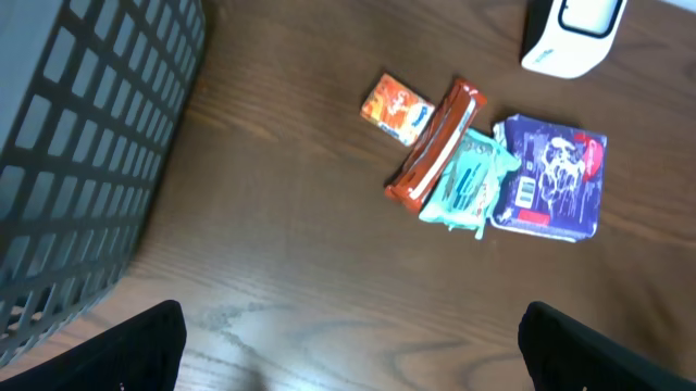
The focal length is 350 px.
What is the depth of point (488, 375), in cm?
43.7
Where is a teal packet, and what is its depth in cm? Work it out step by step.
Pixel: (462, 201)
Opposite edges: (449, 228), (495, 141)
Span in pixels = √((495 - 449)² + (228 - 141)²) = 98 px
Physical span ≈ 12.0 cm
Distance from the camera = focal length × physical span / span in pixels = 350 × 12.0 / 98 = 42.9 cm
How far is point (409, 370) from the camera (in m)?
0.425
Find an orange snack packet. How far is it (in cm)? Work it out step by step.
Pixel: (395, 109)
Opposite edges: (371, 92), (423, 128)
Span in pixels = √((423 - 371)² + (128 - 92)²) = 63 px
Physical span ≈ 7.4 cm
Distance from the camera = focal length × physical span / span in pixels = 350 × 7.4 / 63 = 41.1 cm
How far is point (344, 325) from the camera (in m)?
0.418
